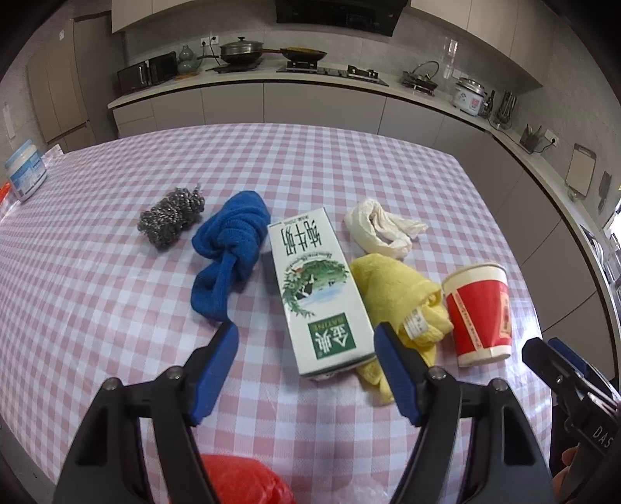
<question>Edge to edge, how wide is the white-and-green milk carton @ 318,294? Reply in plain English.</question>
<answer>5 centimeters, roughly.</answer>
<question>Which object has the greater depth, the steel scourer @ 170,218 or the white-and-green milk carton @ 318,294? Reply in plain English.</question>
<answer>The steel scourer is farther.</answer>
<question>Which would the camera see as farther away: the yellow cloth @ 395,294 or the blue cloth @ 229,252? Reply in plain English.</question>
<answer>The blue cloth.</answer>
